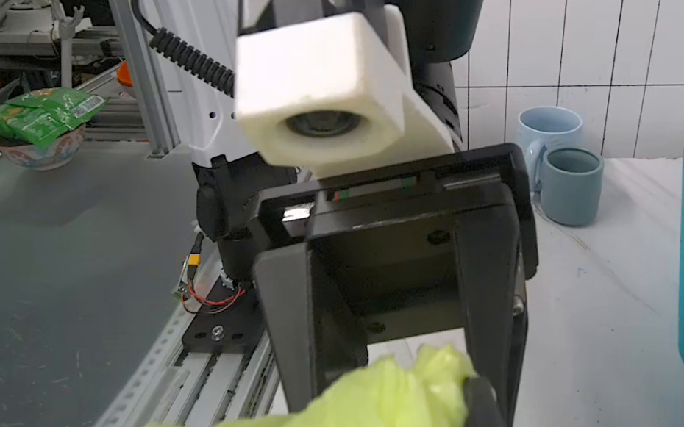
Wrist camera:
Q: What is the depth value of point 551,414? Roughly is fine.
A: 0.40 m
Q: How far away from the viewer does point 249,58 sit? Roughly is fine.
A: 0.10 m
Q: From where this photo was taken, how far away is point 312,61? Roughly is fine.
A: 0.10 m
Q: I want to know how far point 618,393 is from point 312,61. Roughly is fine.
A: 0.42 m
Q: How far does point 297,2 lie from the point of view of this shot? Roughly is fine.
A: 0.10 m
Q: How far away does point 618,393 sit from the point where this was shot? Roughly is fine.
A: 0.40 m
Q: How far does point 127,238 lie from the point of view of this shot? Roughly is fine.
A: 0.68 m
